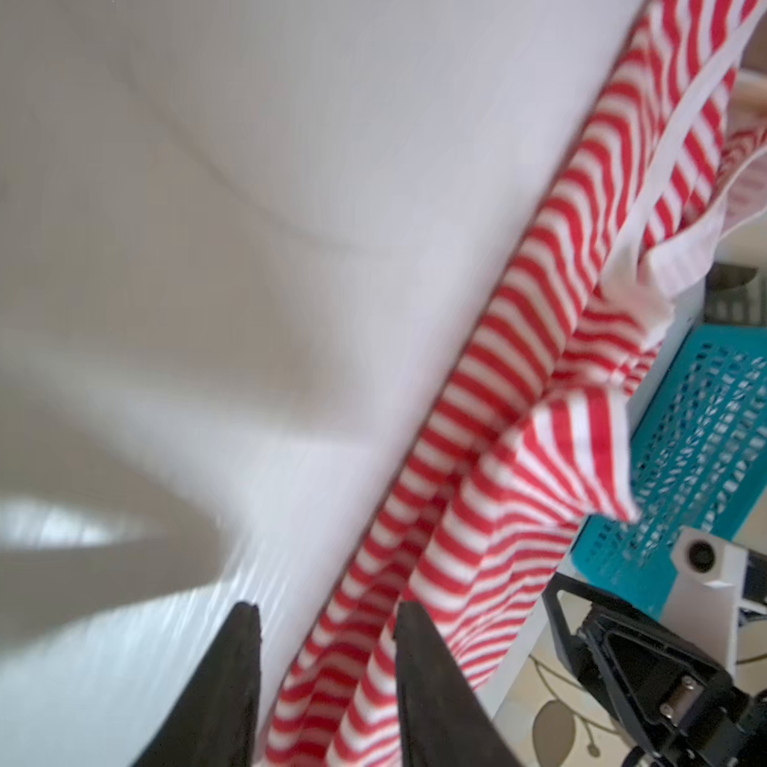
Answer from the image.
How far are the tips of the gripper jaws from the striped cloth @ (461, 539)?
2.0 inches.
